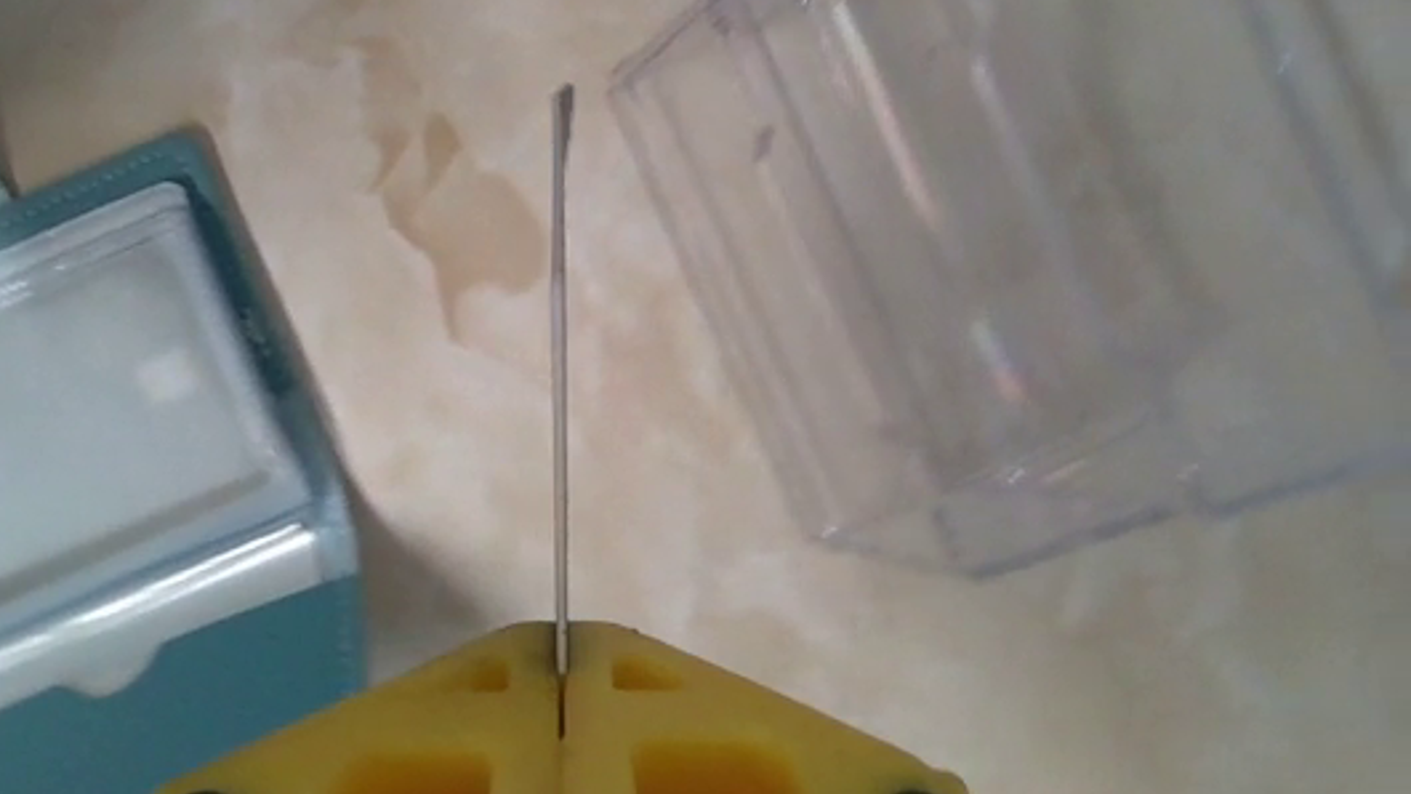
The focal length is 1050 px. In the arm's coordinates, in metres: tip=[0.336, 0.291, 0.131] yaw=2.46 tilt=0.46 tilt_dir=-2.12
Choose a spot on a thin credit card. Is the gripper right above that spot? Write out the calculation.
Thin credit card: pixel (560, 379)
Going straight down, the gripper lands at: (597, 462)
Offset right in the picture ≈ -0.007 m
Offset up in the picture ≈ 0.017 m
Picture right, in the arm's axes = (cos(yaw), sin(yaw)) = (cos(2.46), sin(2.46)) = (-0.777, 0.630)
Picture up, in the arm's axes = (-sin(yaw), cos(yaw)) = (-0.630, -0.777)
Move = offset right × picture right + offset up × picture up = -0.007 × (-0.777, 0.630) + 0.017 × (-0.630, -0.777) = (-0.005, -0.018) m
Goal = tip + move = (0.336, 0.291) + (-0.005, -0.018) = (0.331, 0.273) m
Length of the move = √((-0.005)² + (-0.018)²) = 0.019 m
Lined up (within 0.02 m)? 0.019 < 0.02, so yes
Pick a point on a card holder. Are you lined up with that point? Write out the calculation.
Card holder: pixel (54, 432)
Going straight down, the gripper lands at: (597, 462)
Offset right in the picture ≈ -0.108 m
Offset up in the picture ≈ 0.006 m
Picture right, in the arm's axes = (cos(yaw), sin(yaw)) = (cos(2.46), sin(2.46)) = (-0.777, 0.630)
Picture up, in the arm's axes = (-sin(yaw), cos(yaw)) = (-0.630, -0.777)
Move = offset right × picture right + offset up × picture up = -0.108 × (-0.777, 0.630) + 0.006 × (-0.630, -0.777) = (0.080, -0.073) m
Goal = tip + move = (0.336, 0.291) + (0.080, -0.073) = (0.416, 0.218) m
Length of the move = √(0.080² + (-0.073)²) = 0.108 m
Lined up (within 0.02 m)? 0.108 ≥ 0.02, so no
